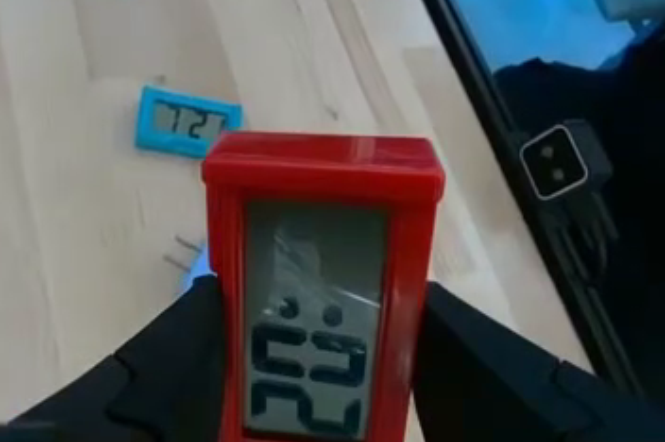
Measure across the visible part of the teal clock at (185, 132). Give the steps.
True size ≈ 3.7 cm
Opposite edges: (181, 154), (193, 97)
Apparent size = √((193 − 181)² + (154 − 97)²) = 58 px
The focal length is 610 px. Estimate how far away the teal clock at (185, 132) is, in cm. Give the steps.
Distance = focal length × true size ÷ apparent size = 610 × 3.7 ÷ 58 = 38.9 cm
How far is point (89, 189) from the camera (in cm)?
35.0
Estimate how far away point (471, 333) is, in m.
0.08
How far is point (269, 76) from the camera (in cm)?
42.3
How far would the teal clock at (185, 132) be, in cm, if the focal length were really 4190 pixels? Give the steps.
Distance = focal length × true size ÷ apparent size = 4190 × 3.7 ÷ 58 = 267.3 cm
